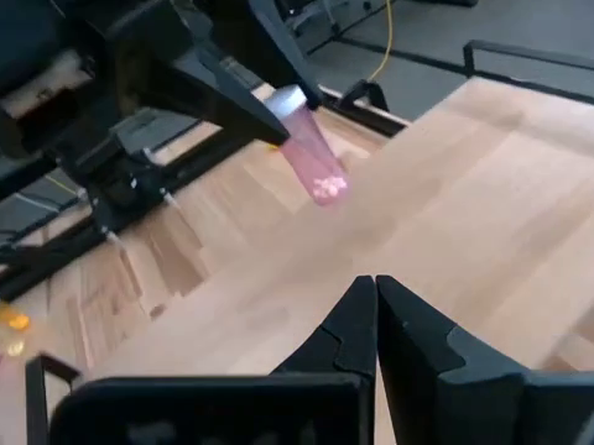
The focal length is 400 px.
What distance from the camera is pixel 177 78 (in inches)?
7.25

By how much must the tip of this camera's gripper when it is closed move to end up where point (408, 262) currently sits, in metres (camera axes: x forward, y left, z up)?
(0.135, -0.047, -0.006)

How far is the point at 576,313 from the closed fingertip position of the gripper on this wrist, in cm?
13.8

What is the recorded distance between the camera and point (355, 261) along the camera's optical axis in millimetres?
259

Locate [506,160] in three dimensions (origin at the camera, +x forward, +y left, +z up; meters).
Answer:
(0.272, -0.150, 0.045)

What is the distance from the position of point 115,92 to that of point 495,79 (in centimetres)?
31.2

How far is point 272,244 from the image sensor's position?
0.301 m

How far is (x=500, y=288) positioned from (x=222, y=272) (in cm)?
19.0

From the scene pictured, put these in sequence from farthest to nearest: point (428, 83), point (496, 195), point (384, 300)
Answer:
point (428, 83)
point (496, 195)
point (384, 300)

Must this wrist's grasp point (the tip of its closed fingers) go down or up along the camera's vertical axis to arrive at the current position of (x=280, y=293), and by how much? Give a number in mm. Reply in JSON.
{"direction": "down", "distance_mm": 28}

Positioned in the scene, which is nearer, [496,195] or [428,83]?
[496,195]

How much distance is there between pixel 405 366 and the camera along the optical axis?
0.072m

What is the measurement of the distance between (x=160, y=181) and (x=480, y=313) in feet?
2.008

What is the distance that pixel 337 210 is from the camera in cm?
29.9

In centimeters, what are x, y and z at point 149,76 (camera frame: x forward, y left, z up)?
(18.3, 6.4, 6.4)

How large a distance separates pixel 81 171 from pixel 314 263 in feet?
1.619

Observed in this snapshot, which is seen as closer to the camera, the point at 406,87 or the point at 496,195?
the point at 496,195

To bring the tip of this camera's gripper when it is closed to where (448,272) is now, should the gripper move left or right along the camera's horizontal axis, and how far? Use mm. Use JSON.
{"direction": "right", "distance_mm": 67}

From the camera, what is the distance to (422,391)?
0.207 ft

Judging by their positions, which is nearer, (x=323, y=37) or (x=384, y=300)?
(x=384, y=300)

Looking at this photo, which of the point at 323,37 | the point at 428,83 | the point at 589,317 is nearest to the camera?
the point at 589,317

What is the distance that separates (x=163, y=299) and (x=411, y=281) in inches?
15.30

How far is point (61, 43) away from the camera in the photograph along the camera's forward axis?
0.161m

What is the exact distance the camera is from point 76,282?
637 mm

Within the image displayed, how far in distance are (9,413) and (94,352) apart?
0.109m

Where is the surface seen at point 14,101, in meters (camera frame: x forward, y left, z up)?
(0.160, 0.104, 0.045)

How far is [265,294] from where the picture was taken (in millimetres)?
270
